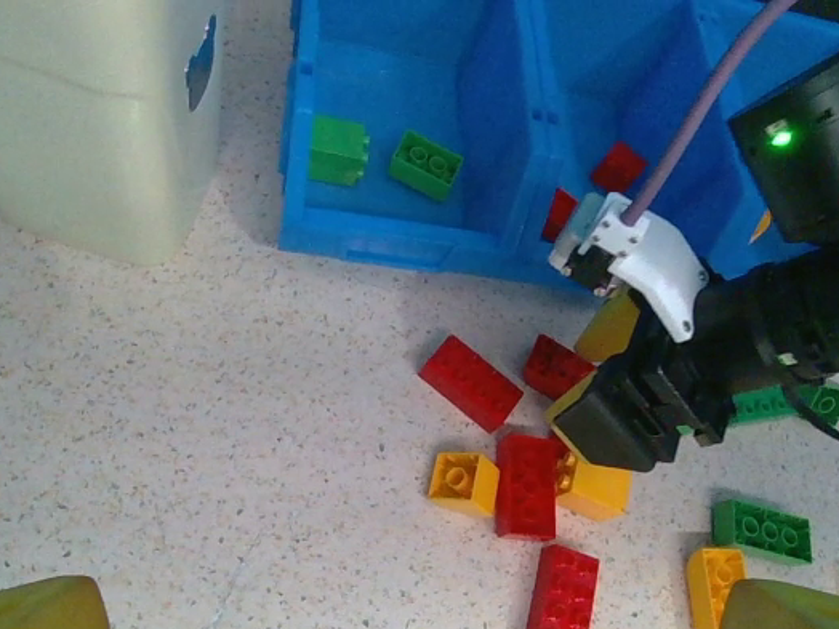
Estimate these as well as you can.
### the green lego @ (425, 167), width
Measure in inches.
1.9

### How big is the green brick @ (774, 535) along its longest side (inches)?
2.8

